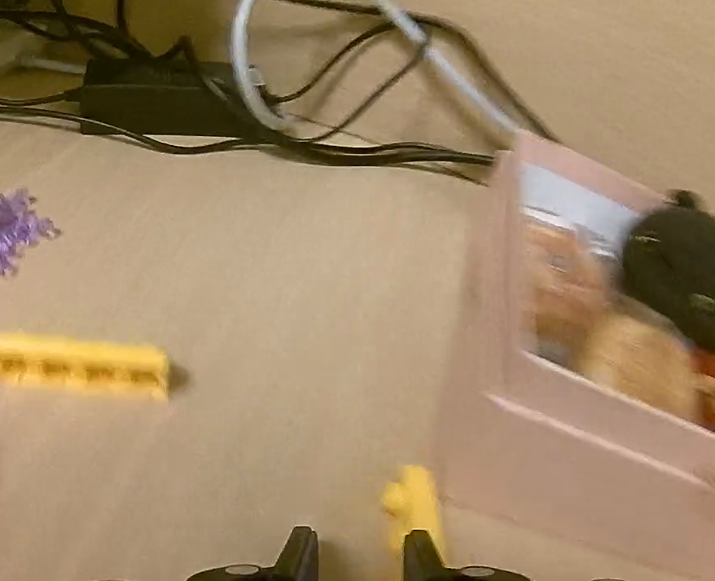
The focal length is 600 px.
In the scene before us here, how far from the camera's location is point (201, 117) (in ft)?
1.14

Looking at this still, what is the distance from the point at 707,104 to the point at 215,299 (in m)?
0.31

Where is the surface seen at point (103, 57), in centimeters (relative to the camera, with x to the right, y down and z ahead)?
(-15.9, -15.6, 35.0)

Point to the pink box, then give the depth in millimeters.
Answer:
(635, 437), 165 millimeters

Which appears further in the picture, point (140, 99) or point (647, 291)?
point (140, 99)

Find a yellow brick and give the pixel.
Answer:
[410,521]

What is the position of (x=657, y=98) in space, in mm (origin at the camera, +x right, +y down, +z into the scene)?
(183, -127, 336)

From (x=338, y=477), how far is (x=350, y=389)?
0.04 m

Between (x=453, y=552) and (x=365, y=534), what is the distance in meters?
0.03

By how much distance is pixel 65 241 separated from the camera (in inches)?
9.94

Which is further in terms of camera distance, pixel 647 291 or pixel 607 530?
pixel 647 291

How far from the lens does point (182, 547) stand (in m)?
0.16

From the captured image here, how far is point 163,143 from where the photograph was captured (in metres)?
0.33

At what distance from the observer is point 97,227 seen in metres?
0.27

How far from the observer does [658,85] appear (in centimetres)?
33.1

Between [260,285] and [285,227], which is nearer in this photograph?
[260,285]

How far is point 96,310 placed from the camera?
0.23 m

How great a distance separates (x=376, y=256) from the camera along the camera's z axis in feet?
1.00

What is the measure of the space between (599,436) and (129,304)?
179 millimetres
